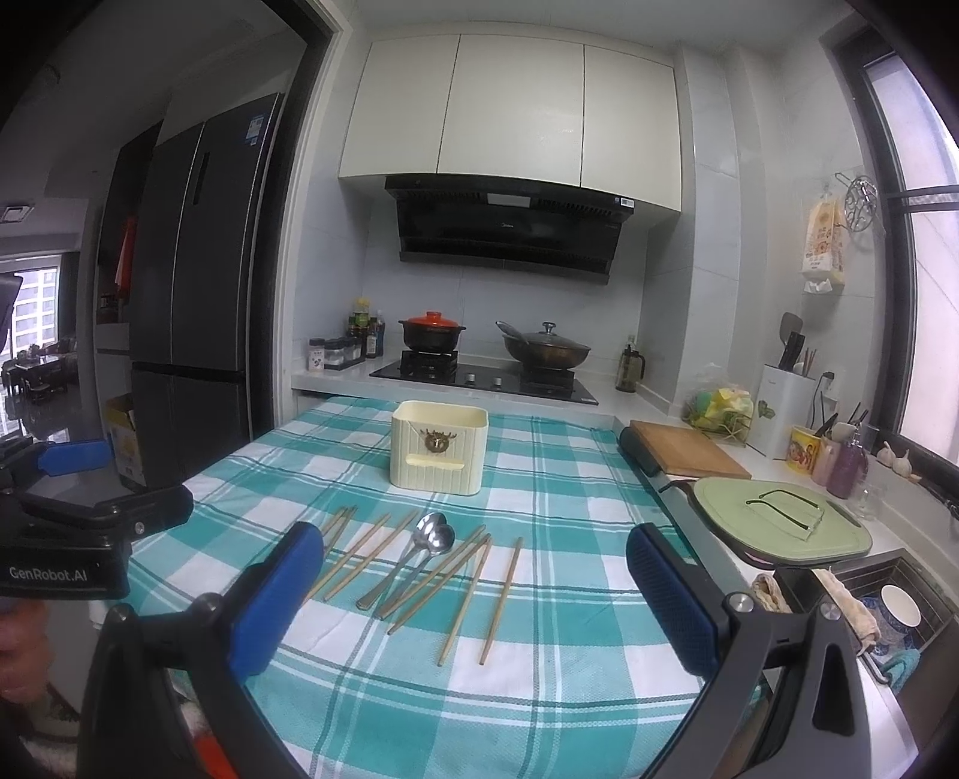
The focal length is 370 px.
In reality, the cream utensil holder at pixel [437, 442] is 6 inches wide.
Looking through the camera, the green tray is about 16 inches away.
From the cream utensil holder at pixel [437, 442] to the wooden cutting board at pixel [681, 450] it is 20 inches.
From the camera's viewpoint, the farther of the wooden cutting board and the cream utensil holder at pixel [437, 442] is the wooden cutting board.
